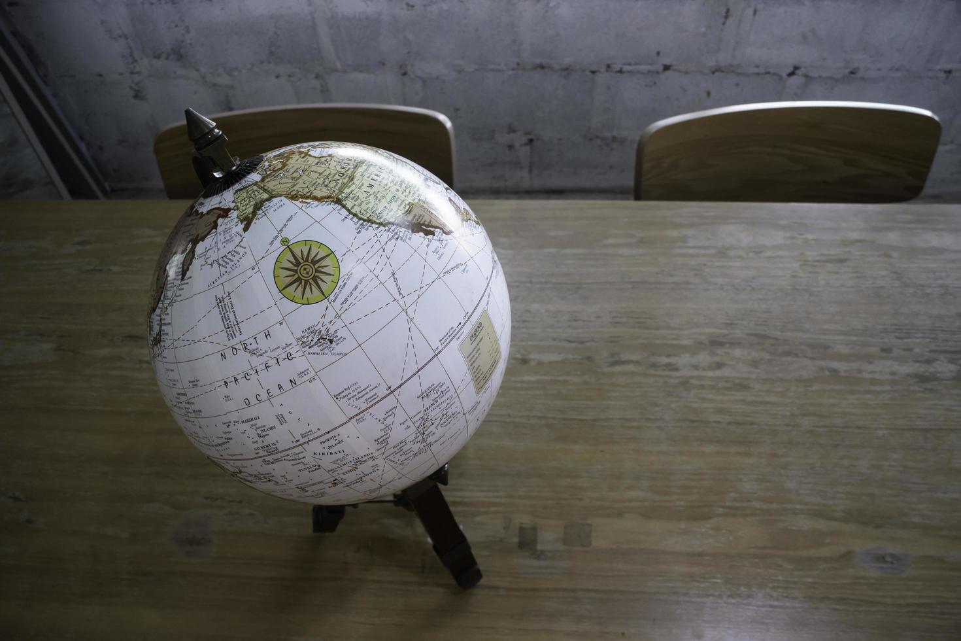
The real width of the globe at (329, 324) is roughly 9 in.
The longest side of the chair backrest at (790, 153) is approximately 16 in.
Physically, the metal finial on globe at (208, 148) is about 2 in in length.
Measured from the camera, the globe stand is 24 in away.
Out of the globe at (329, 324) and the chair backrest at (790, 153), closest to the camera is the globe.
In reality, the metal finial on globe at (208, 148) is 1 in wide.
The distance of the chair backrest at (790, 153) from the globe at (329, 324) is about 32 in.
